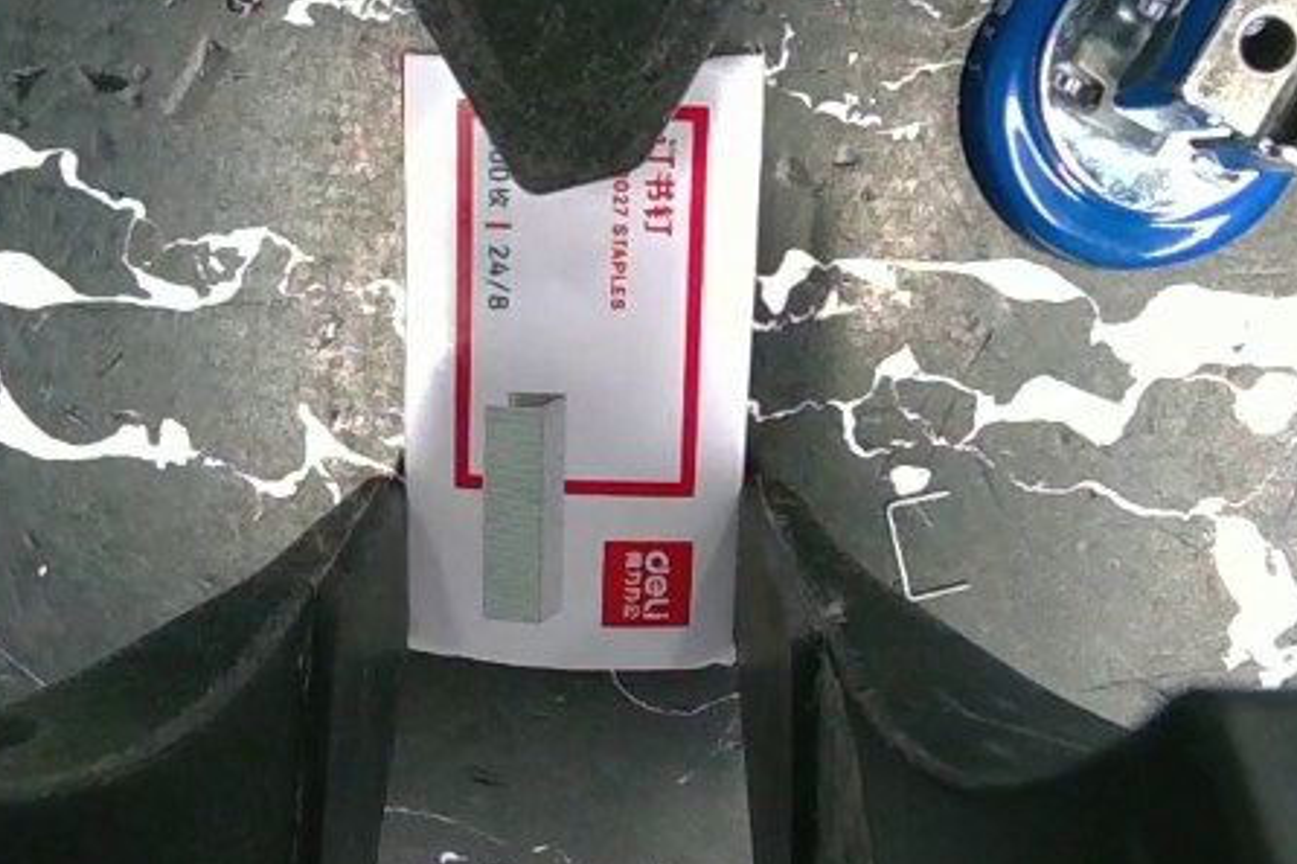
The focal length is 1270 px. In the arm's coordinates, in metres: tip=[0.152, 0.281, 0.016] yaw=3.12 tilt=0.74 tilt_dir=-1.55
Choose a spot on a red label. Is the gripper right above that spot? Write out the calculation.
Red label: at (585, 402)
Spot straight below the gripper: (572, 505)
Offset right in the image ~ 0.002 m
Offset up in the image ~ 0.014 m
Image right, in the arm's axes = (cos(yaw), sin(yaw)) = (cos(3.12), sin(3.12)) = (-1.000, 0.022)
Image up, in the arm's axes = (-sin(yaw), cos(yaw)) = (-0.022, -1.000)
Move = offset right * image right + offset up * image up = 0.002 * (-1.000, 0.022) + 0.014 * (-0.022, -1.000) = (-0.002, -0.014) m
Target = tip + move = (0.152, 0.281) + (-0.002, -0.014) = (0.150, 0.267) m
Distance to move = sqrt((-0.002)**2 + (-0.014)**2) = 0.014 m
Lined up (within 0.02 m)? 0.014 < 0.02, so yes
